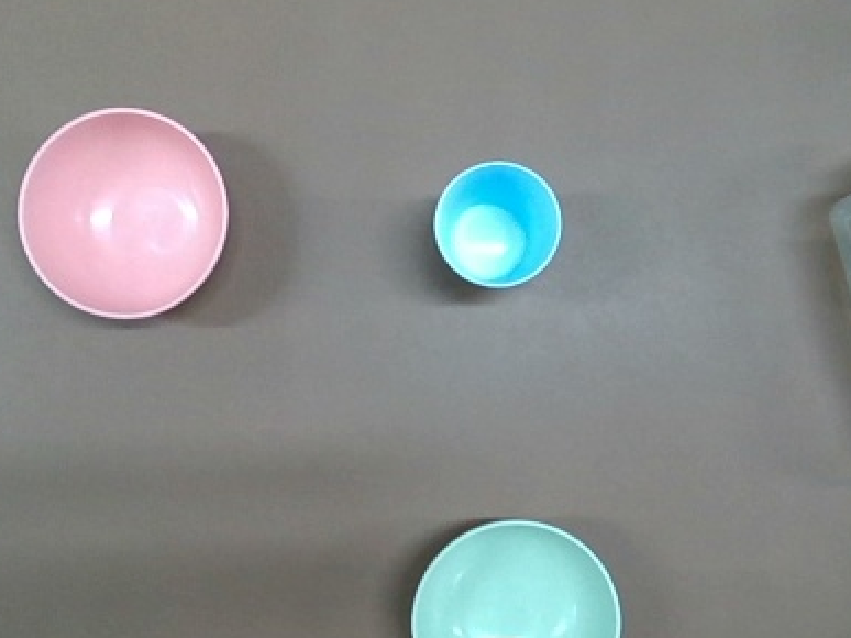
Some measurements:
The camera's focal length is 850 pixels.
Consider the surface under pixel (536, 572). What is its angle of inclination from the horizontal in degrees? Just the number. 14
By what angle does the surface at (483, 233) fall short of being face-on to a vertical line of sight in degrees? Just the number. 2
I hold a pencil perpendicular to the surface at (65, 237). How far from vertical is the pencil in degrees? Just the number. 40
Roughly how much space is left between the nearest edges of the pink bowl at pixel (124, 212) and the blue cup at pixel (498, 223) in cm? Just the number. 13.8
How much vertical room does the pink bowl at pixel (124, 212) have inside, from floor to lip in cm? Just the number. 3.1
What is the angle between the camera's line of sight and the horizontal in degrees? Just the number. 88
